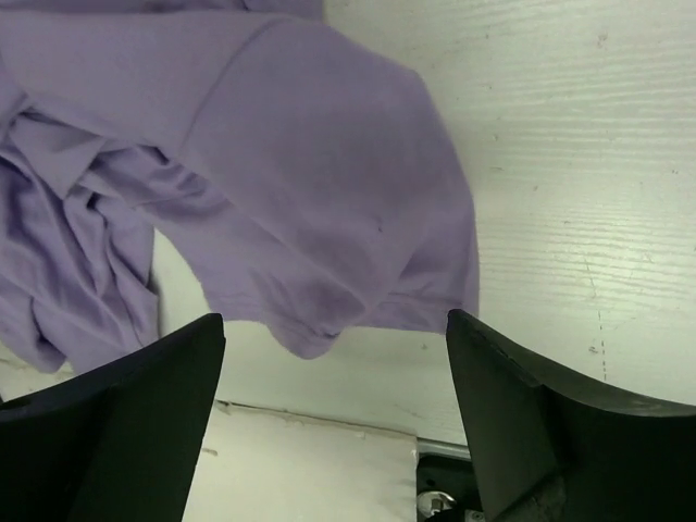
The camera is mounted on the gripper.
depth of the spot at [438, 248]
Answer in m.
0.215

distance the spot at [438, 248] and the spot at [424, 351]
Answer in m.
0.070

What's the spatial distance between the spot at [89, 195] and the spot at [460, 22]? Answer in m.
0.229

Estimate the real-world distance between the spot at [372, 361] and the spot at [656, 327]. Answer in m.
0.151

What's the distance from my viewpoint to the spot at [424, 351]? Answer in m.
0.252

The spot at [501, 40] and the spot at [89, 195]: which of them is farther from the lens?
spot at [89, 195]

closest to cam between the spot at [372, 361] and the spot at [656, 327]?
spot at [656, 327]

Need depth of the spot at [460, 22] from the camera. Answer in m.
0.178

